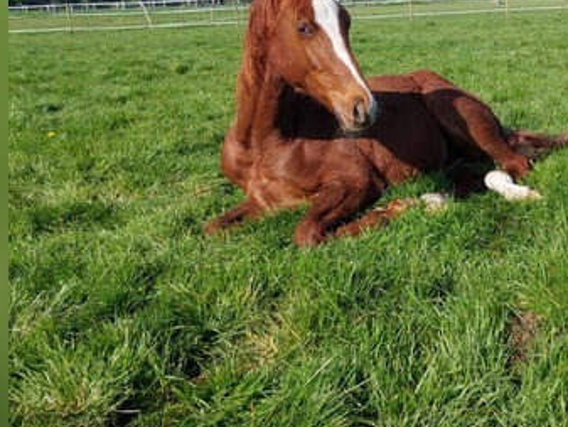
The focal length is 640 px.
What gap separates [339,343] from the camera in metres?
2.70

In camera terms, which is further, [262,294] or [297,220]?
[297,220]

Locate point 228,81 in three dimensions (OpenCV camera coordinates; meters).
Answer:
(-0.87, -2.13, 10.31)

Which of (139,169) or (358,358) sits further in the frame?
(139,169)

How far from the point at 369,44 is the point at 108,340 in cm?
1314

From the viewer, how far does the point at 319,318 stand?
2.91 m

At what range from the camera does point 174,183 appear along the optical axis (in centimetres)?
537

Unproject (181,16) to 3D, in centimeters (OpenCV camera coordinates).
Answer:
(-563, -1100, 3556)

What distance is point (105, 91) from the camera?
32.4 ft

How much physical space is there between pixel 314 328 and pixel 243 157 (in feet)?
6.85

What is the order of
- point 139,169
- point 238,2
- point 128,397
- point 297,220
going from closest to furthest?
point 128,397, point 297,220, point 139,169, point 238,2

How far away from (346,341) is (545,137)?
352 centimetres

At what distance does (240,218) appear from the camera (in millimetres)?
4439

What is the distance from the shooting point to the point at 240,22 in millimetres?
29013

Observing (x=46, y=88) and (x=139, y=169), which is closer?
(x=139, y=169)

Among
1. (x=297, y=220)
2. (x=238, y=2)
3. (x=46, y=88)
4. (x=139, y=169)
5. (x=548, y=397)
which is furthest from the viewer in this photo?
(x=238, y=2)

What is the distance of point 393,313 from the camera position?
9.52ft

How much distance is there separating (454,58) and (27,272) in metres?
9.75

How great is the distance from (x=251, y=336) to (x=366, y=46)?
1254cm

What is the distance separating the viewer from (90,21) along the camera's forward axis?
114ft

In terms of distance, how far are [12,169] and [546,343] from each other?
15.8ft

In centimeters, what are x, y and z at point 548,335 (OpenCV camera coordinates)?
(106, 48, 253)

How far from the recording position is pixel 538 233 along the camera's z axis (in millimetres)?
3537
